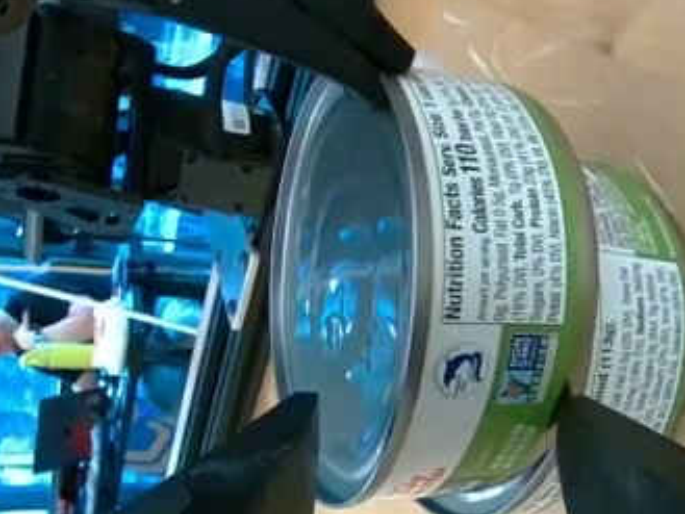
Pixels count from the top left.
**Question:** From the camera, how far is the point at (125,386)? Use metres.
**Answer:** The point at (125,386) sits about 1.916 m away.

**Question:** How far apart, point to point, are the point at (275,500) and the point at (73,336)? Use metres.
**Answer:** Best guess: 2.480 m.

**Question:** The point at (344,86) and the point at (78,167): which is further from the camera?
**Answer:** The point at (78,167), by depth.

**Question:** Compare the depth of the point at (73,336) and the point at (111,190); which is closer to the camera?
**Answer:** The point at (111,190) is in front.

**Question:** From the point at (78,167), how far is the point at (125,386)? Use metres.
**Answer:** 1.729 m or so.

